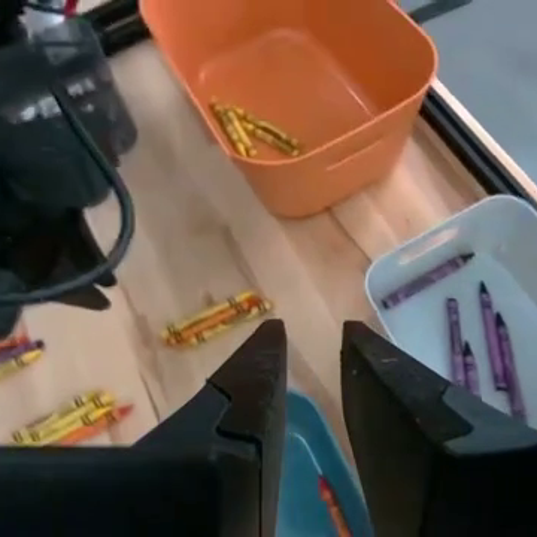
Suppose something hits the purple crayon at (446, 269) on the side opposite the yellow crayon at (12, 366). Does the purple crayon at (446, 269) move right or left in the image? left
After turning the image a quarter turn counterclockwise, would the purple crayon at (446, 269) sit above or below the yellow crayon at (12, 366)? above
If the photo is cropped starting at the upper edge, would the yellow crayon at (12, 366) be removed before the purple crayon at (446, 269)? no
